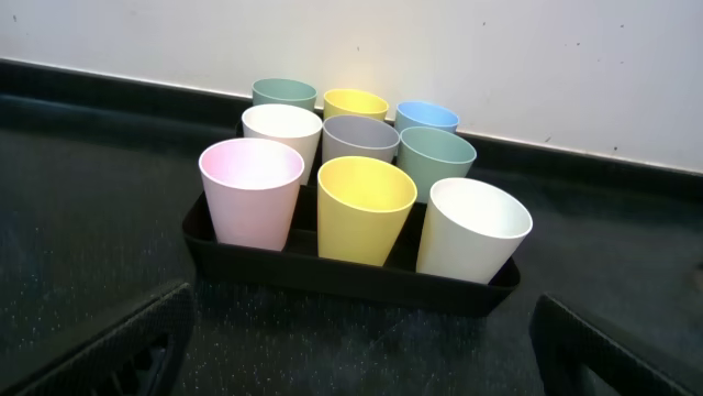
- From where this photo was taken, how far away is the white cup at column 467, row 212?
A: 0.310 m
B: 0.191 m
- A
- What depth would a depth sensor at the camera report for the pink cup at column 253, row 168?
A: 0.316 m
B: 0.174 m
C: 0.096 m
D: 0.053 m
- A
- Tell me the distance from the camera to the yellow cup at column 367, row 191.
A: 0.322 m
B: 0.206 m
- A
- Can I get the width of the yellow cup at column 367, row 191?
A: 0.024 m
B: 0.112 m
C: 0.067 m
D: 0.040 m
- C
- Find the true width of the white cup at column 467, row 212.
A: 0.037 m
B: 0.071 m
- B
